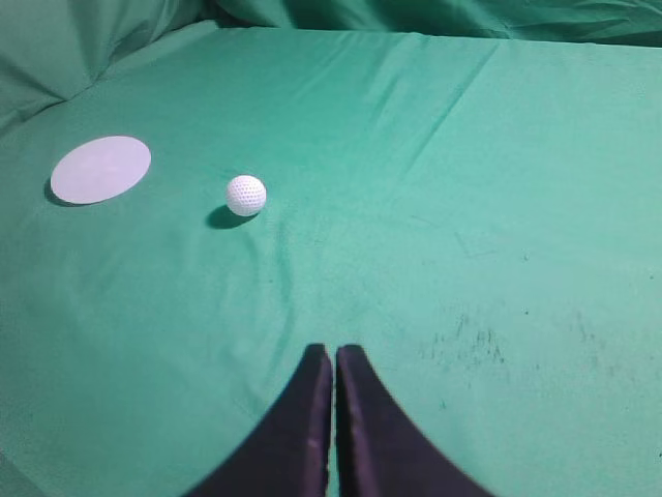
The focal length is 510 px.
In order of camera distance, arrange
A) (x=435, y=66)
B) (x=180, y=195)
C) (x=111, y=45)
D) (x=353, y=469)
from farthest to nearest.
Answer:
(x=111, y=45)
(x=435, y=66)
(x=180, y=195)
(x=353, y=469)

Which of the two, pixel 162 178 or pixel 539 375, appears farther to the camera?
pixel 162 178

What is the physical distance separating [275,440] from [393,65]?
676 millimetres

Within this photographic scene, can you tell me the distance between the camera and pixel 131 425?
370 mm

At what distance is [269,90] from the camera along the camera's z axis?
0.72 metres

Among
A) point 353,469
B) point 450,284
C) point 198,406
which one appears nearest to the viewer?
point 353,469

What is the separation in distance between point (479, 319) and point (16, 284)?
1.480ft

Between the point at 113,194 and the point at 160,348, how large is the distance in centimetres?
26.1

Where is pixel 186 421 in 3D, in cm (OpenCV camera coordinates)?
(-10.4, 13.6, 36.2)

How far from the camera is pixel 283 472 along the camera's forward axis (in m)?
0.07

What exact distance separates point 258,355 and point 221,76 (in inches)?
21.38

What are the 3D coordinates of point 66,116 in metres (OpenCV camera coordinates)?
(-0.418, -0.178, 0.802)

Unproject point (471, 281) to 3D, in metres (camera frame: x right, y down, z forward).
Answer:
(0.109, 0.040, 0.401)

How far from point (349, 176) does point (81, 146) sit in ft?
1.33

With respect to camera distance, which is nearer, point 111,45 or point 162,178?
point 162,178

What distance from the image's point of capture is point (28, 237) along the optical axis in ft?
1.88

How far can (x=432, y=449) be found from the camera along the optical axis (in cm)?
7.5

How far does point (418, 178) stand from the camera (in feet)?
1.66

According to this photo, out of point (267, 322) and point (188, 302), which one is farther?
point (188, 302)

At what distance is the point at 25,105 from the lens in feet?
2.65

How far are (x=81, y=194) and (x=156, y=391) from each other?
330mm

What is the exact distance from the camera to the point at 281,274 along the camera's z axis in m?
0.45

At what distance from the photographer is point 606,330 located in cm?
34.7
